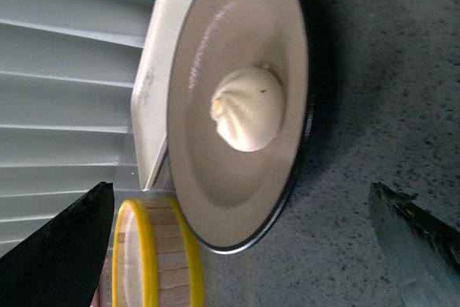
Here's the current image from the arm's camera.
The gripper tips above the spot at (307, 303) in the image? Yes.
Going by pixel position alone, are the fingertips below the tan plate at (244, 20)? Yes.
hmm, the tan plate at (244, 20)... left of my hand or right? Right.
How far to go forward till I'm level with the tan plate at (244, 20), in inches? About 7.1 in.
